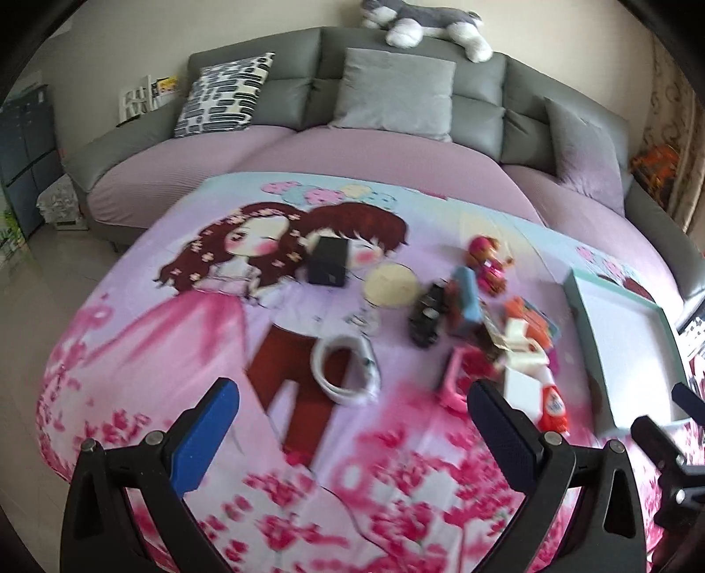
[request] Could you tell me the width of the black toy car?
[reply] 0.027 m
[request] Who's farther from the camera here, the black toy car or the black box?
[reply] the black box
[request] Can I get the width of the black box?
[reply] 0.039 m
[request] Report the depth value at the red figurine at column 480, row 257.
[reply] 0.300 m
